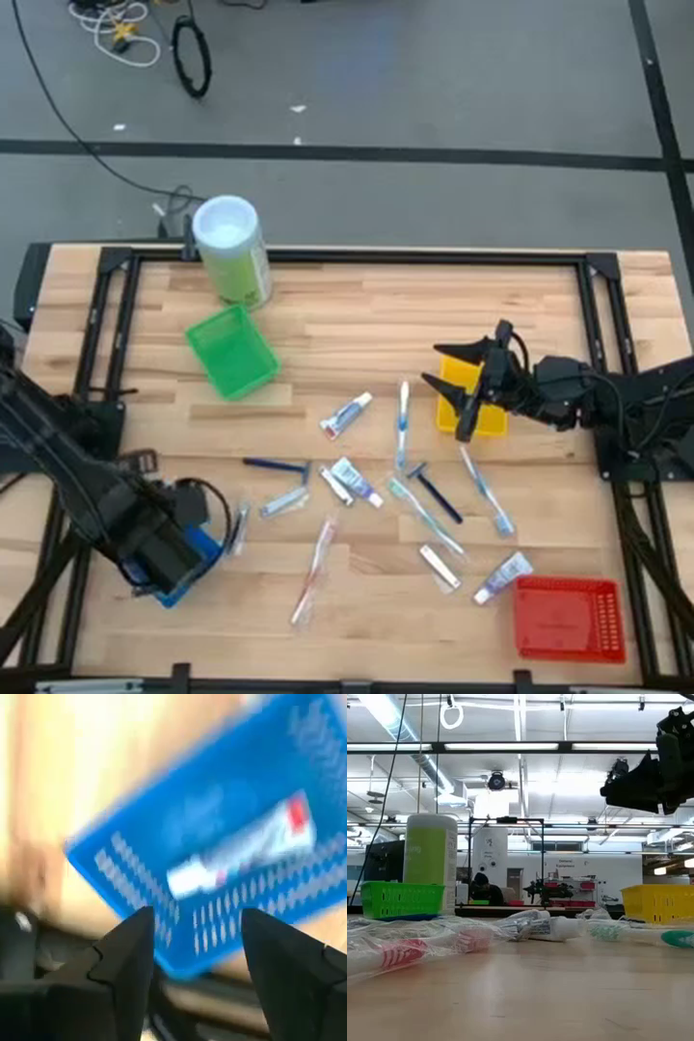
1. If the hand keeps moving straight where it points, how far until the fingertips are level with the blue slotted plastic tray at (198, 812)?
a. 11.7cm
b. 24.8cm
a. 11.7cm
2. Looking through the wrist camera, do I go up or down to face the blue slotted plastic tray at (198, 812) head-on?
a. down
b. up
b. up
